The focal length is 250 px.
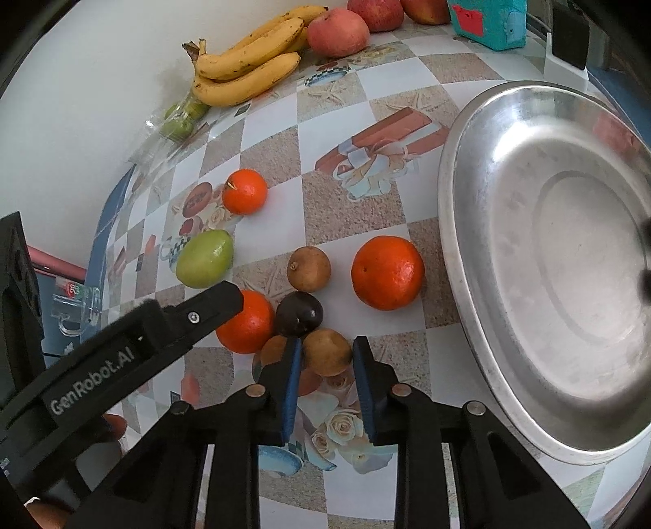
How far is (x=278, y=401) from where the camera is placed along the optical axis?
75 millimetres

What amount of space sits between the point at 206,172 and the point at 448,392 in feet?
0.98

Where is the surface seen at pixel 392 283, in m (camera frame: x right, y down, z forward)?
(0.030, 0.001, 0.107)

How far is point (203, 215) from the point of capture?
0.23m

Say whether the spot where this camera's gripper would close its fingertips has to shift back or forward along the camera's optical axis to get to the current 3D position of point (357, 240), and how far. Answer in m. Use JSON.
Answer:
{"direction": "forward", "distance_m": 0.021}

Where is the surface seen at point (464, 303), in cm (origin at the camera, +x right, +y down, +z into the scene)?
(5.6, 0.9, 8.8)

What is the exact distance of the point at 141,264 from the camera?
0.27 m

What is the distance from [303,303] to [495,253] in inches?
4.32

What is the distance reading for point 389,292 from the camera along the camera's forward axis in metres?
0.11

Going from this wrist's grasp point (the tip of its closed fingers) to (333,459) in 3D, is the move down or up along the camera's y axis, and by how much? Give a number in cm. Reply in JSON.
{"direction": "down", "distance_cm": 7.2}

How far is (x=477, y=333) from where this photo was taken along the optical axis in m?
0.08

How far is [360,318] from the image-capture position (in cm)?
13.8

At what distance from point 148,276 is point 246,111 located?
23.7cm

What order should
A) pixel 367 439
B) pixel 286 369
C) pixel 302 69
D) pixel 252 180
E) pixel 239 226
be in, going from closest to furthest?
pixel 286 369, pixel 367 439, pixel 252 180, pixel 239 226, pixel 302 69

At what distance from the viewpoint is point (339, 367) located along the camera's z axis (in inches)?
4.80

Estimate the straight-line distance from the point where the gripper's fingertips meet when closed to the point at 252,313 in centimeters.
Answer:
4.7

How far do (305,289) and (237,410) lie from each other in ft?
0.27

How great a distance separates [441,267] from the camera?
0.13 meters

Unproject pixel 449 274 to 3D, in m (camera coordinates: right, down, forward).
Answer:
(0.051, -0.002, 0.093)

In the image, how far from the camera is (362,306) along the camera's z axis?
0.458ft

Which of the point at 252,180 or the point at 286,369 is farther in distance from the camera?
the point at 252,180

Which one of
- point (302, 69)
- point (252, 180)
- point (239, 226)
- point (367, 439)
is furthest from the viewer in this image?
point (302, 69)

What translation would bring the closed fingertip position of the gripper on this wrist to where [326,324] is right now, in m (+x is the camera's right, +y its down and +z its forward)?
(0.000, -0.010, 0.017)

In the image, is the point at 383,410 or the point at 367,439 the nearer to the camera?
the point at 383,410

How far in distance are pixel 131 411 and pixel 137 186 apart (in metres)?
0.41

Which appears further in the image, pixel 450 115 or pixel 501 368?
pixel 450 115

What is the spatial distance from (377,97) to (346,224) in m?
0.12
